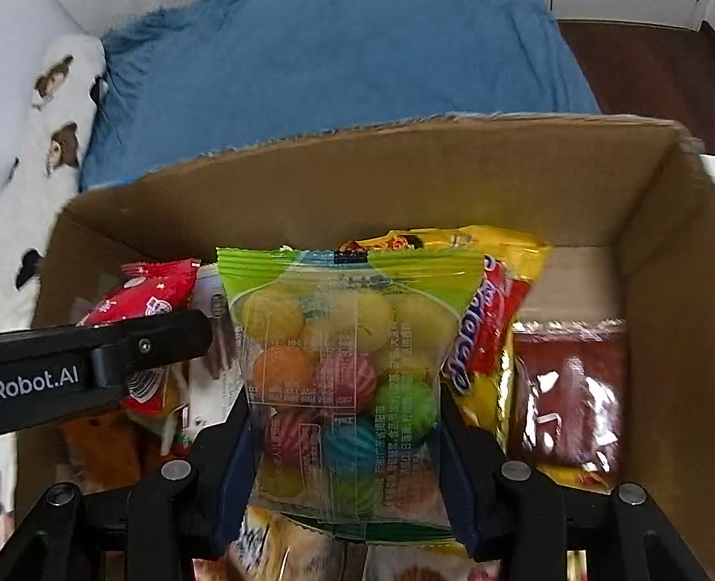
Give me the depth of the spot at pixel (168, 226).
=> That's 226 mm.
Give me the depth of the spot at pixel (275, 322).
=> That's 104 mm.
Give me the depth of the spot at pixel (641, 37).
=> That's 1157 mm.
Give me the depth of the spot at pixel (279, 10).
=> That's 839 mm.
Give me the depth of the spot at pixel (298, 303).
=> That's 104 mm.
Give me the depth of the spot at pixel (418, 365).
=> That's 99 mm.
